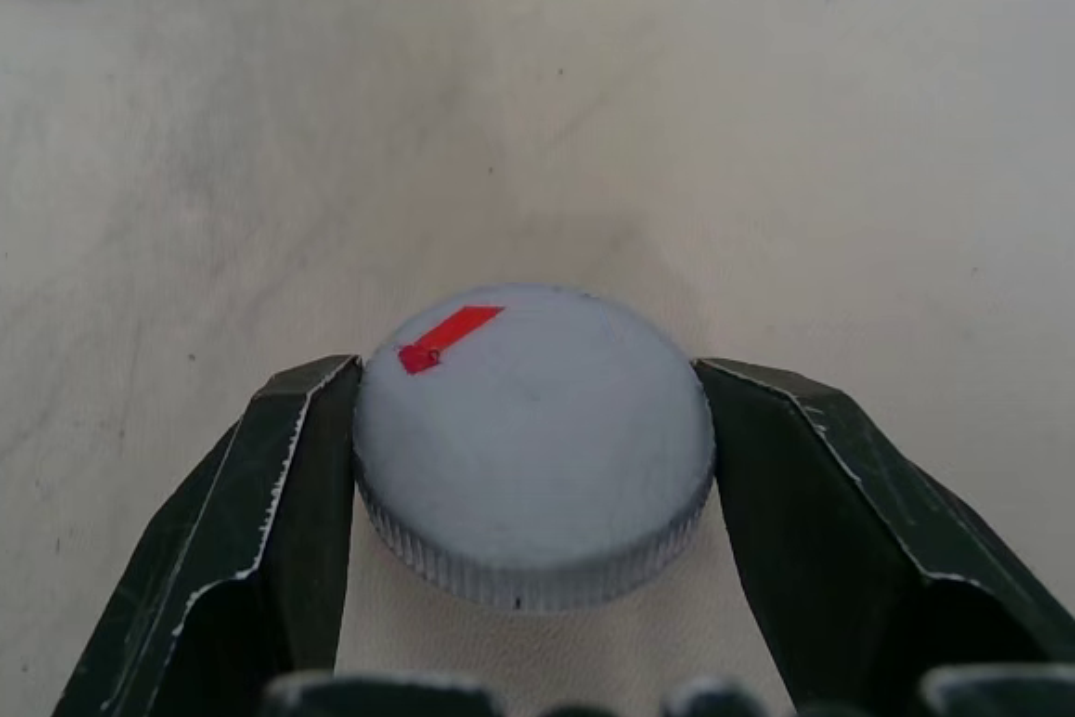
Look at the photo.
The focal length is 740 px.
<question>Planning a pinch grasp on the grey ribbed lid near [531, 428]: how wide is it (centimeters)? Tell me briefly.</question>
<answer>4.3 cm or so.</answer>
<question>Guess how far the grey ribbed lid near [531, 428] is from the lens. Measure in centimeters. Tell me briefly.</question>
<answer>Maybe 8.6 cm.</answer>
